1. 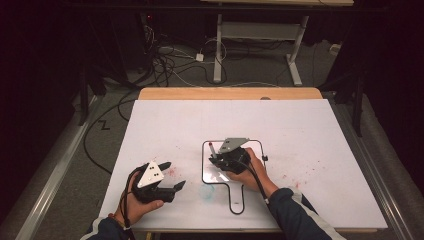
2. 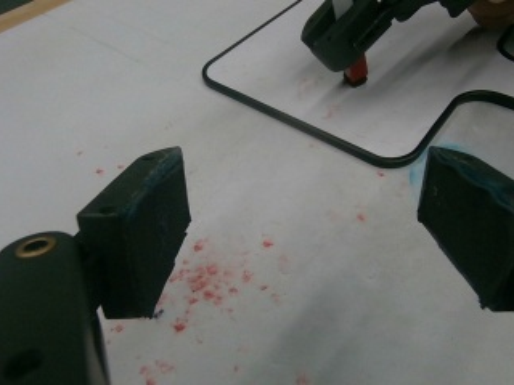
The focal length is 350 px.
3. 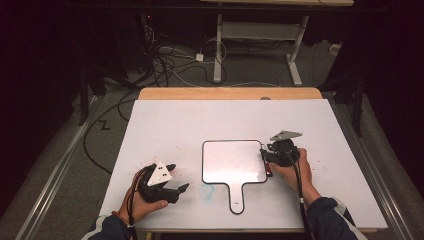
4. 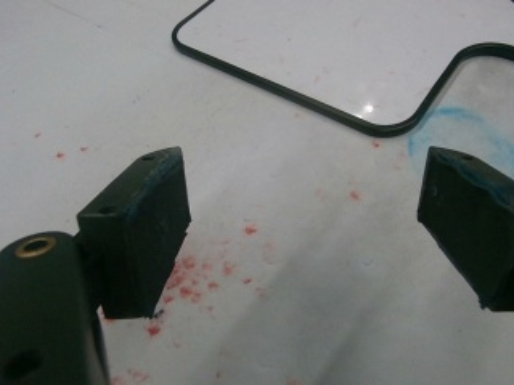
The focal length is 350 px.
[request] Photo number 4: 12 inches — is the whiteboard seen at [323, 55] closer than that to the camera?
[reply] yes
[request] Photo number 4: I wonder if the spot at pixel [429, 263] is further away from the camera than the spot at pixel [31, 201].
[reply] no
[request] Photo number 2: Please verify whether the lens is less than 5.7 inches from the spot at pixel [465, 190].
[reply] yes
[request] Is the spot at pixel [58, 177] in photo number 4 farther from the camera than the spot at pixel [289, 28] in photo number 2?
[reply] no
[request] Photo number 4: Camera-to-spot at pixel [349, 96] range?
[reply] around 7 inches
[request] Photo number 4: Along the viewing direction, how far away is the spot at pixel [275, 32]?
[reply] around 8 inches
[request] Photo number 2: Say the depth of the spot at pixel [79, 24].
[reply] around 13 inches
